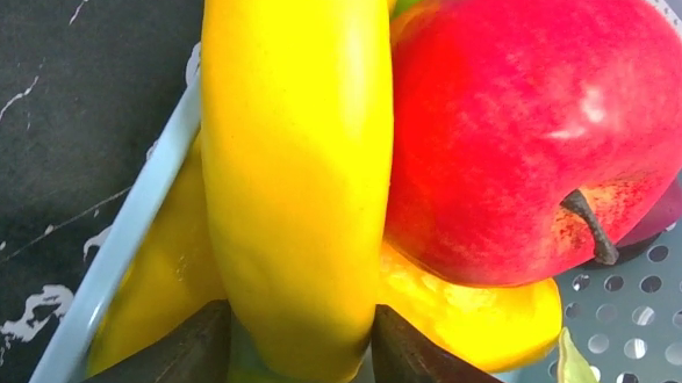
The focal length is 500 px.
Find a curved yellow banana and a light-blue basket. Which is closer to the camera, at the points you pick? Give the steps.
Curved yellow banana: pixel (295, 28), depth ≈ 7.9 cm
Light-blue basket: pixel (652, 330), depth ≈ 20.9 cm
Depths: 7.9 < 20.9
Closer: curved yellow banana
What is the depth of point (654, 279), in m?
0.217
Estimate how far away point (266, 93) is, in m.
0.082
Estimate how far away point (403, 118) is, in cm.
10.6
